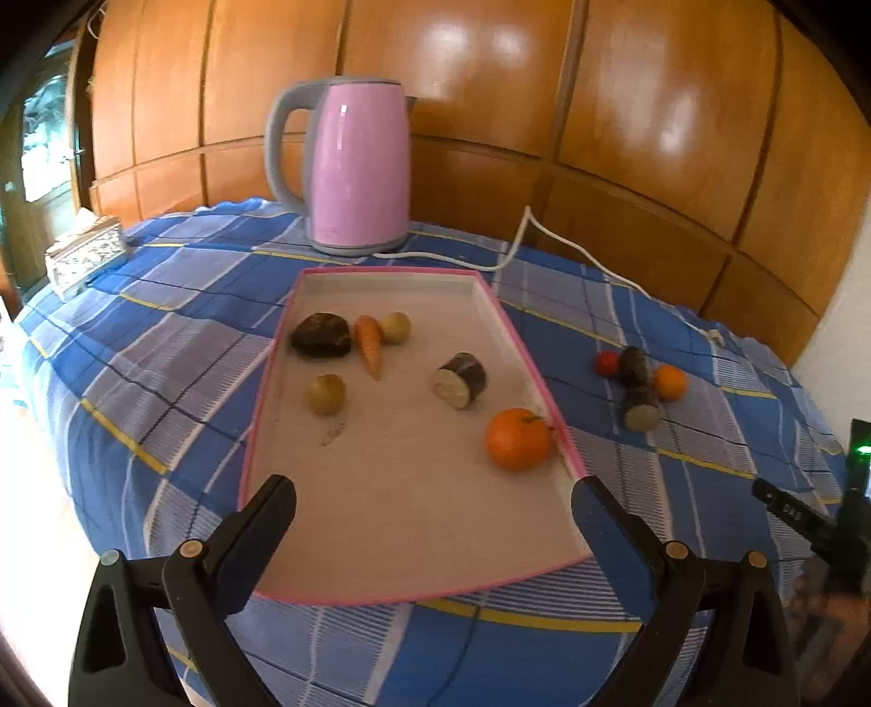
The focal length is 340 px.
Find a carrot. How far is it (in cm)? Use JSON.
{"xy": [367, 335], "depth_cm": 26.5}
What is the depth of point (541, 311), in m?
0.38
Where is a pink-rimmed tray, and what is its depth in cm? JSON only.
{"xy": [406, 512], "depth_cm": 18.0}
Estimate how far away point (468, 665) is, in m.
0.12
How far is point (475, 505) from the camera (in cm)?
18.7
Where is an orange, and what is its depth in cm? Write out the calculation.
Position in the image: (518, 435)
Edges: (485, 439), (551, 439)
Span in the image = 551 - 485 = 66 px
Real span ~ 4.0 cm
Depth = focal length * real span / span in the image = 340 * 4.0 / 66 = 20.6 cm
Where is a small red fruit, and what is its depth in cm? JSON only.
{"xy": [609, 359], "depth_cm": 30.1}
